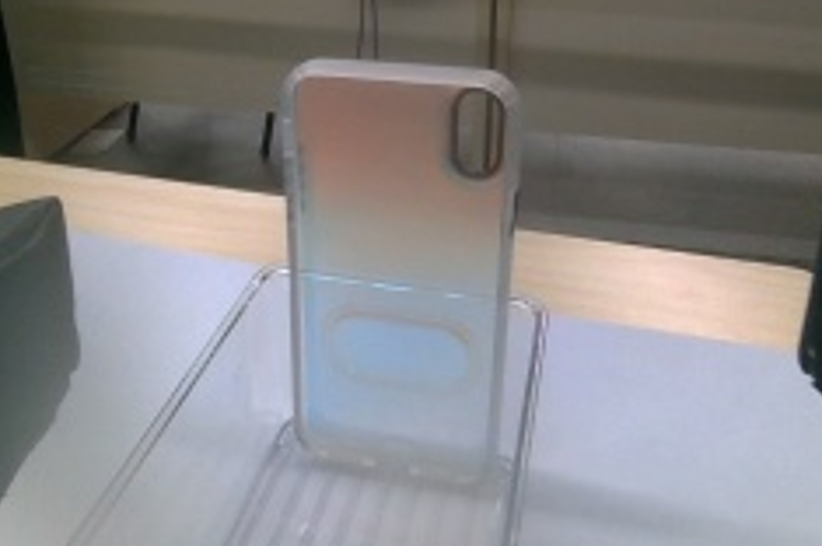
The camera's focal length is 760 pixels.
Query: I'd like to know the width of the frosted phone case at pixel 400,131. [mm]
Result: 73 mm, roughly.
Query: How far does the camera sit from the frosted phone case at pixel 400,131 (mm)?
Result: I'd say 234 mm.
